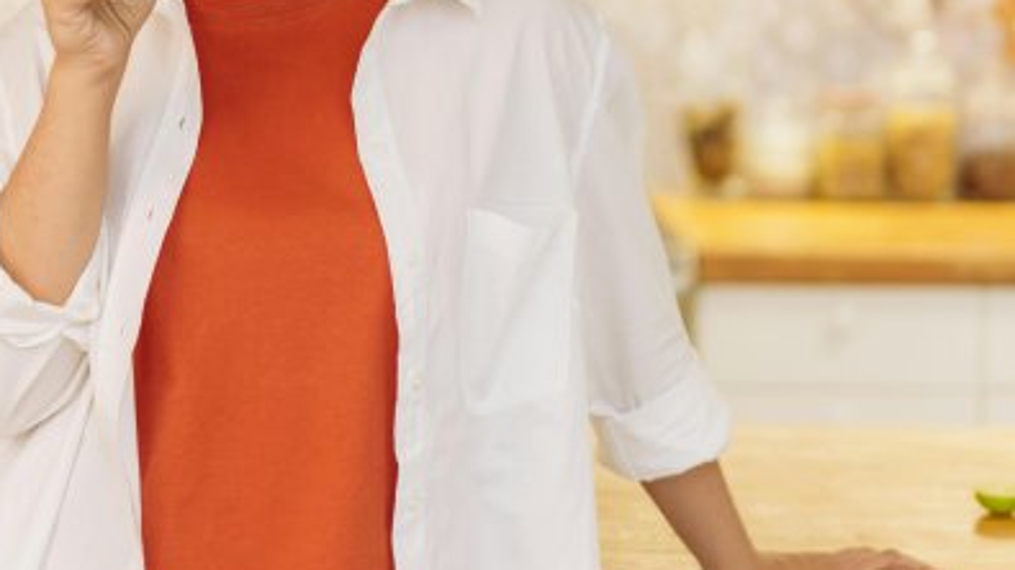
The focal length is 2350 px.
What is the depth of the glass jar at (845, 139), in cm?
398.2
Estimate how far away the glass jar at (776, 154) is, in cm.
400.8
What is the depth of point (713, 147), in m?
3.99
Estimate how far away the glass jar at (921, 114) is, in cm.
398.2
